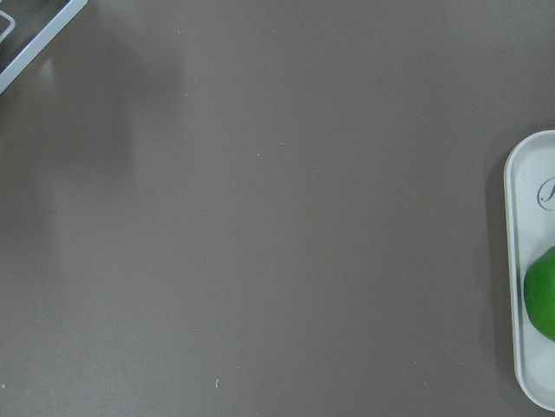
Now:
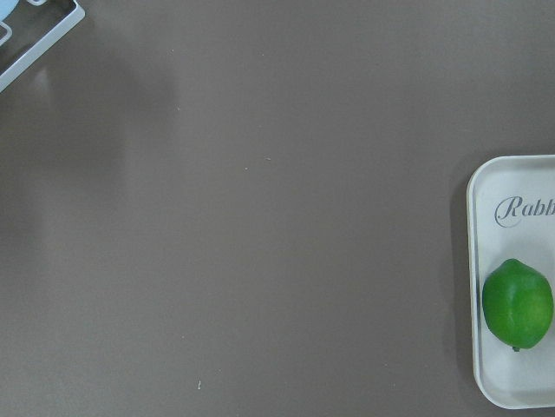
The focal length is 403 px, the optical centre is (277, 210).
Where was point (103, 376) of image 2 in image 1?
[120, 373]
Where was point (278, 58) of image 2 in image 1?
[291, 34]
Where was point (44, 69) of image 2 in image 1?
[50, 60]
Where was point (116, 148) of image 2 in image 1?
[124, 139]
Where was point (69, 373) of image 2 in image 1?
[87, 371]
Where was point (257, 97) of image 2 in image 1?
[269, 78]
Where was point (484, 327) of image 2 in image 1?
[526, 322]
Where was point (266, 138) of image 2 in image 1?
[280, 121]
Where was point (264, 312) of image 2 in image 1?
[282, 307]
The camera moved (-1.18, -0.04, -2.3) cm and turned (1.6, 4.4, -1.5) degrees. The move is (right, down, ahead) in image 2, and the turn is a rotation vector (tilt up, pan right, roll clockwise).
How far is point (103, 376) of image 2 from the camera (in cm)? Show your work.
Match in image 1: (120, 373)
Lens distortion: small
With the camera's turn undone = (120, 373) rotated by (-1.6, -4.4, 1.5) degrees = (76, 387)
Parallax in x = 76 - 103 = -27 px
Pixels from centre = 76 - 277 = -201 px
Depth = (focal length · move right - pixels from centre · move ahead) / parallax = (403 · (-1.18) - (-201) · (-2.3)) / (-27) = (-475.54 - 462.3) / (-27) = -937.84 / (-27) = 34.7 cm
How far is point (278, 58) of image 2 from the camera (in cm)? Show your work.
Match in image 1: (291, 34)
Lens distortion: small
With the camera's turn undone = (291, 34) rotated by (-1.6, -4.4, 1.5) degrees = (264, 47)
Parallax in x = 264 - 278 = -14 px
Pixels from centre = 264 - 277 = -13 px
Depth = (focal length · move right - pixels from centre · move ahead) / parallax = (403 · (-1.18) - (-13) · (-2.3)) / (-14) = (-475.54 - 29.9) / (-14) = -505.44 / (-14) = 36.1 cm
